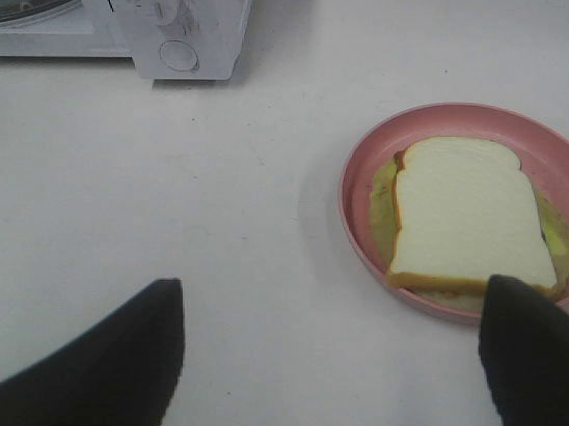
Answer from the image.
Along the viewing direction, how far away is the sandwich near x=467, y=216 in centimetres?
36.6 cm

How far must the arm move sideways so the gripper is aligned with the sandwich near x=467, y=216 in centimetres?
10.0 cm right

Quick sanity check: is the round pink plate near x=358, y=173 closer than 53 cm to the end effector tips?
Yes

